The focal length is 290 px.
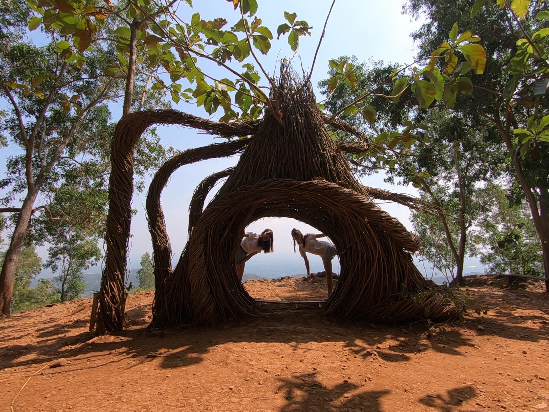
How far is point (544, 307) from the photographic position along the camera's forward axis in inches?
162

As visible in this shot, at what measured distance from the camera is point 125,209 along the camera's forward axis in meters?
3.14

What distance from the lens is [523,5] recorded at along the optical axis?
2396 millimetres

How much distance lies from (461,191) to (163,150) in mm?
8769

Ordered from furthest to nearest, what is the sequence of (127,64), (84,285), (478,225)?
(84,285)
(478,225)
(127,64)

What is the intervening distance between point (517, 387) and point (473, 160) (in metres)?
9.11

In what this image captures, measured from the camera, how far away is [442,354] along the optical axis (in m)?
2.28

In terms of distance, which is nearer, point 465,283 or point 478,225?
point 465,283

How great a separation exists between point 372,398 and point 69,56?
12.5ft

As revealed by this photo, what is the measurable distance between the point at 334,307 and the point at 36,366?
2750 millimetres

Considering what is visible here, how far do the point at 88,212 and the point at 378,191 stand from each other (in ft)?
21.7

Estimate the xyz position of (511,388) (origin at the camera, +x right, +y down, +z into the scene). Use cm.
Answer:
(139, 108, 171)

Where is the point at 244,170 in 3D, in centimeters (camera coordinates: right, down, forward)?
(-33, -40, 320)

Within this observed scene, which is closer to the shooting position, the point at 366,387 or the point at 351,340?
the point at 366,387

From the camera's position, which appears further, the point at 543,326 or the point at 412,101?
the point at 412,101

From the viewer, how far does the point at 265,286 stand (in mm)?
6305

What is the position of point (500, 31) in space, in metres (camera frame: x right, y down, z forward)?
(4.57, -3.54, 5.88)

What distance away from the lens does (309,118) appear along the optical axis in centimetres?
327

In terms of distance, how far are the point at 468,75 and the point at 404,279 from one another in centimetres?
542

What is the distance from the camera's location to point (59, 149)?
744 centimetres

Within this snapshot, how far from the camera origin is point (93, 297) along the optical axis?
2932 mm

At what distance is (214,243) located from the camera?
3.25m

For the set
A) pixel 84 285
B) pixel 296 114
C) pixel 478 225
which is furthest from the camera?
pixel 84 285
